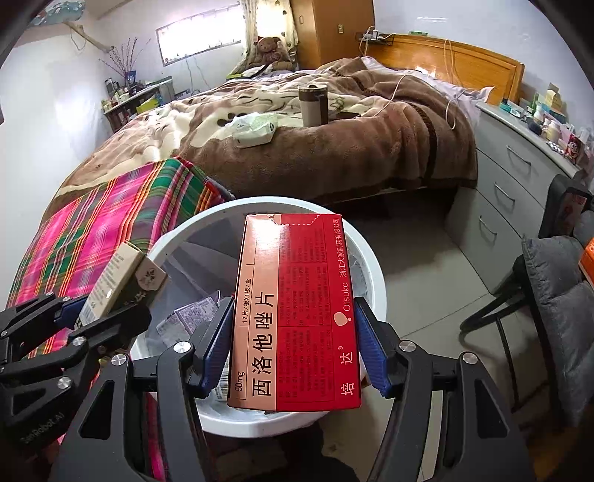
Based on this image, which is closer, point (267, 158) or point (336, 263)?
point (336, 263)

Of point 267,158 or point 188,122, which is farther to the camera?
point 188,122

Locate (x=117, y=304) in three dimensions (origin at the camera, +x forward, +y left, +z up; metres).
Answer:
(0.094, 0.093, -0.031)

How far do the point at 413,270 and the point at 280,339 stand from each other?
2.554 feet

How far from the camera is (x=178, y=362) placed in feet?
0.214

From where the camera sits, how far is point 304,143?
0.517 metres

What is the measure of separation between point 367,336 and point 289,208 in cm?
18.5

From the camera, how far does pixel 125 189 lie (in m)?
0.355

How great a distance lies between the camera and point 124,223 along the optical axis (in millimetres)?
274

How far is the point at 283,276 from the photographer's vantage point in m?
0.114

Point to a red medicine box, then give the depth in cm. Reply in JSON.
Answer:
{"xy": [297, 307], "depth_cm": 10.5}

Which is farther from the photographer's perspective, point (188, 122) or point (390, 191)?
point (188, 122)

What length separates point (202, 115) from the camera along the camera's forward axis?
701 millimetres

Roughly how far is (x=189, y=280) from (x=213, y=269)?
0.038 metres

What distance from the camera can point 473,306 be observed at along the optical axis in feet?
1.964

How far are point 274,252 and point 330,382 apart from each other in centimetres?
7.1

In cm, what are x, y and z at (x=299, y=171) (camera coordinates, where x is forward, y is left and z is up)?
(52.3, -1.9, 17.7)

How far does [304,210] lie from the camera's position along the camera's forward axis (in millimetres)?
242
